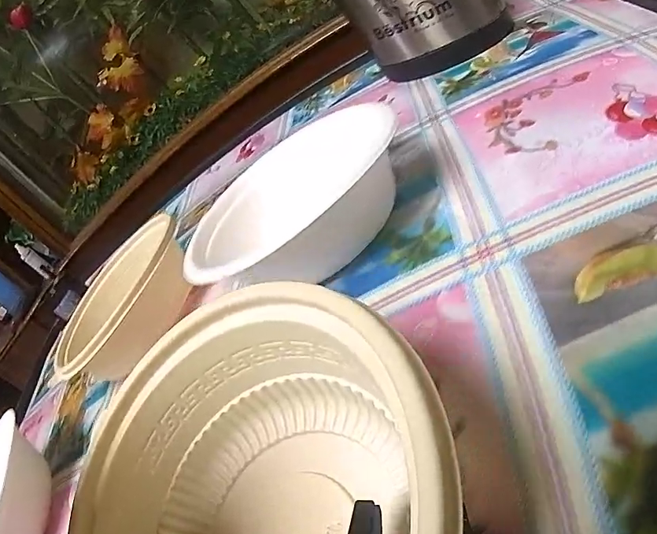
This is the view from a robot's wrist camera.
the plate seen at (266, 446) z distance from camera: 16.5 cm
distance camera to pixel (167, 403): 16.7 cm
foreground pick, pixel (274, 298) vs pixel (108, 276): pixel (274, 298)
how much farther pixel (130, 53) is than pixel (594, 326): 100.7 cm
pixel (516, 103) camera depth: 25.8 cm
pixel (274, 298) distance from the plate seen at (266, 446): 5.6 cm
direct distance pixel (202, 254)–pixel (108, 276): 19.2 cm
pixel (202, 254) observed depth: 25.7 cm
